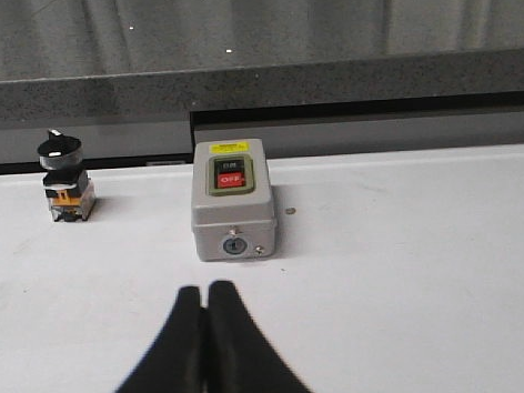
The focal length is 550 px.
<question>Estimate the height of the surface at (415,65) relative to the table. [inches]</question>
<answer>3.3</answer>
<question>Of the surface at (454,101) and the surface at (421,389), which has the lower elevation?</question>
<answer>surface at (421,389)</answer>
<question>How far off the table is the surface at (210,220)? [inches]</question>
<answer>1.5</answer>
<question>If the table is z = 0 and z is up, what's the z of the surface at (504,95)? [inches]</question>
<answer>1.6</answer>
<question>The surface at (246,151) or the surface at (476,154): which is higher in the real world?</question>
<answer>surface at (246,151)</answer>
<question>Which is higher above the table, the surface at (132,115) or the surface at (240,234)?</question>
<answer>surface at (132,115)</answer>
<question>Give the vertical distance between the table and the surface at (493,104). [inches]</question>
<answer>1.4</answer>
